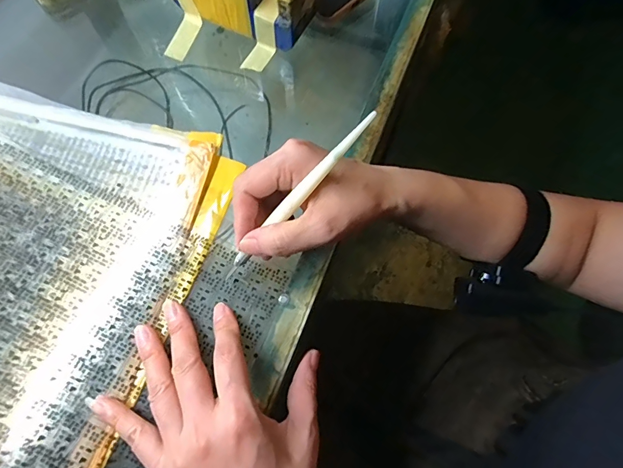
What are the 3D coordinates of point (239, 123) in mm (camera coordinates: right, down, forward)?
(-100, -153, 538)

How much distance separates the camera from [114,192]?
304mm

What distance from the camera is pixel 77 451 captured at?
244mm

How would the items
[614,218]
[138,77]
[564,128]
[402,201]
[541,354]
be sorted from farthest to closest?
1. [564,128]
2. [138,77]
3. [541,354]
4. [614,218]
5. [402,201]

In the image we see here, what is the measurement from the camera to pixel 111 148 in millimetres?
320

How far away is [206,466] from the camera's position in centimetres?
21.1

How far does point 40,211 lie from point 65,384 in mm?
131

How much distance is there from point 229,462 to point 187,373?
5.6cm

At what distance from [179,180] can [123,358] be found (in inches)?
5.37

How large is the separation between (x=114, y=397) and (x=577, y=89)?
5.597 ft

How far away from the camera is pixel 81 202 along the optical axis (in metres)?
0.30

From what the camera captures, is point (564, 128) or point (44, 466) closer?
point (44, 466)

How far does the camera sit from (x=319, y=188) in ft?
0.81

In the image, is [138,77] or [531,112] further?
[531,112]

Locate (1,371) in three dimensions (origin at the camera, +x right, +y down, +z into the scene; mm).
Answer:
(-204, 90, 257)

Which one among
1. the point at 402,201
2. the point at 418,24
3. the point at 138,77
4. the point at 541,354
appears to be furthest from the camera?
the point at 138,77

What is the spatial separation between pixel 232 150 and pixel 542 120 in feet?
5.13

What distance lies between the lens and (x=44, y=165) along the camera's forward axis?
0.31 meters

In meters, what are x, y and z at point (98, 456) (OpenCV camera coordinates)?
(-0.134, 0.140, 0.245)

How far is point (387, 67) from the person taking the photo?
1.203 ft

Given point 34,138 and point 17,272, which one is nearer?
point 17,272

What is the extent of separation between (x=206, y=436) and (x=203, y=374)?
38mm

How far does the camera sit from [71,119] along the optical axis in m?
0.33
